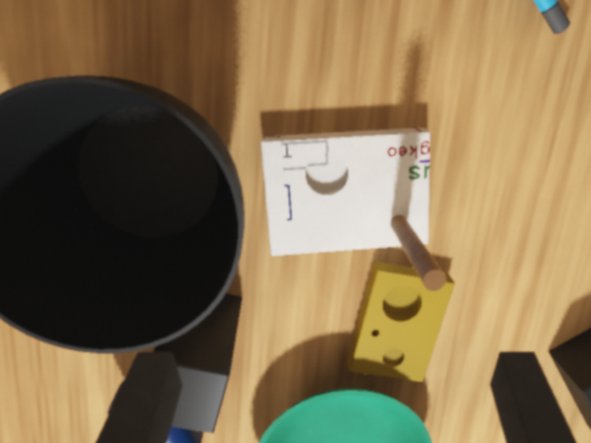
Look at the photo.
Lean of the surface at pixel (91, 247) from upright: 19 degrees
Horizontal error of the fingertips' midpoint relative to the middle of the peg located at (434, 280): 4.1 cm
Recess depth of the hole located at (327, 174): 0.5 cm
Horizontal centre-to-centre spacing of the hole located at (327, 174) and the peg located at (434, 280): 4.3 cm
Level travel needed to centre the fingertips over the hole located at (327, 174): 2.4 cm
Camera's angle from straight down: 19 degrees
